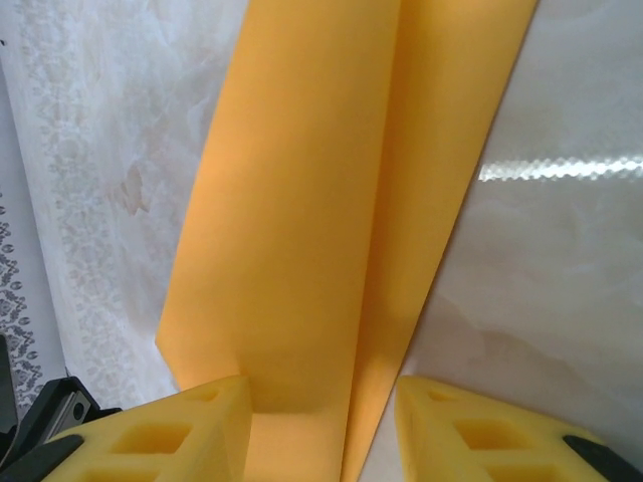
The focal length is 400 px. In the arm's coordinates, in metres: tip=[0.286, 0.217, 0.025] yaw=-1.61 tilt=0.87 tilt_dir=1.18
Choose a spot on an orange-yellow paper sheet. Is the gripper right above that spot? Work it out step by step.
Orange-yellow paper sheet: pixel (358, 104)
Spot straight below the gripper: (367, 372)
Gap right in the picture ≈ 0.000 m
Gap up in the picture ≈ 0.066 m
Picture right, in the arm's axes = (cos(yaw), sin(yaw)) = (cos(-1.61), sin(-1.61)) = (-0.039, -0.999)
Picture up, in the arm's axes = (-sin(yaw), cos(yaw)) = (0.999, -0.039)
Move = gap right × picture right + gap up × picture up = 0.000 × (-0.039, -0.999) + 0.066 × (0.999, -0.039) = (0.066, -0.003) m
Target = tip + move = (0.286, 0.217) + (0.066, -0.003) = (0.352, 0.214) m
Distance to move = √(0.066² + (-0.003)²) = 0.066 m
Lined up (within 0.02 m)? 0.066 ≥ 0.02, so no
